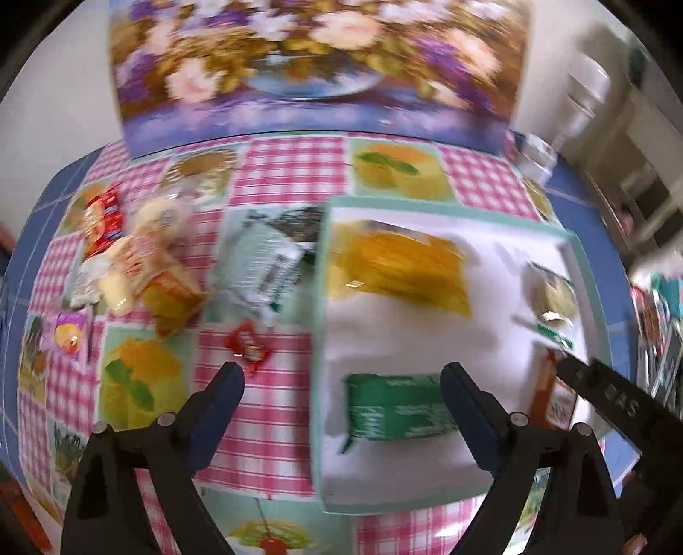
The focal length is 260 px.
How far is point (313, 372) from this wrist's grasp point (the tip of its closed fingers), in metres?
0.032

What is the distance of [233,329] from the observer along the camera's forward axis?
19.2 centimetres

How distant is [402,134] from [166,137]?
0.345 meters

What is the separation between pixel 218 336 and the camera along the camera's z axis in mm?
189

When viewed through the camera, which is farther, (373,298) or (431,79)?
(431,79)

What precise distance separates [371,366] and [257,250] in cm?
12.0

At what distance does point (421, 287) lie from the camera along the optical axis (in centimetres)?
18.0

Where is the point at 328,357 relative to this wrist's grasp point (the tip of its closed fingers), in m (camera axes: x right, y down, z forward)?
(-0.008, 0.011, 0.053)

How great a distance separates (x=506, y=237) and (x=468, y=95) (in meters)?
0.201

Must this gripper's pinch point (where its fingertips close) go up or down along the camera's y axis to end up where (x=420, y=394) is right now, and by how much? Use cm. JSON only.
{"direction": "down", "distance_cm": 2.8}

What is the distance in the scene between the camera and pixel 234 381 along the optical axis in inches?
3.84

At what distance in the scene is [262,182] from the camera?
0.837ft

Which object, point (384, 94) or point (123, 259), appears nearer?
point (123, 259)

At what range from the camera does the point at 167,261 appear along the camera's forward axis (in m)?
0.174

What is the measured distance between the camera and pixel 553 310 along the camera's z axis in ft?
0.591

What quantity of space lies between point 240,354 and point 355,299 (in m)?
0.097

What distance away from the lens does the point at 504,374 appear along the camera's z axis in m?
0.179

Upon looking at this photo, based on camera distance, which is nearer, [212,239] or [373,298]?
[373,298]

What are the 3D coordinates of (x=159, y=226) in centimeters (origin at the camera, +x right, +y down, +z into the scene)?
(-15.2, -5.5, 17.6)

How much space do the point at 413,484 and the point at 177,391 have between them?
0.193 metres

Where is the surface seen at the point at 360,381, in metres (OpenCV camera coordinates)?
(0.012, 0.054, 0.155)

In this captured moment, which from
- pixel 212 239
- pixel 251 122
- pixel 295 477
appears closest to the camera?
pixel 295 477

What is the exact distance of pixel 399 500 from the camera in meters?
0.132

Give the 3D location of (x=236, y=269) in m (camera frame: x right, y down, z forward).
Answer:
(-0.078, -0.018, 0.185)

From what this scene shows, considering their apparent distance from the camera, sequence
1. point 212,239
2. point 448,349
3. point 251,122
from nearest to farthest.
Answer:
1. point 448,349
2. point 212,239
3. point 251,122

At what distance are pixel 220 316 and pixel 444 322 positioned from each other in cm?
18.0

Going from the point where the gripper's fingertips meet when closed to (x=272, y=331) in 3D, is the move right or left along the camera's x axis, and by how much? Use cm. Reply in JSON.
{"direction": "left", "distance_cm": 5.1}
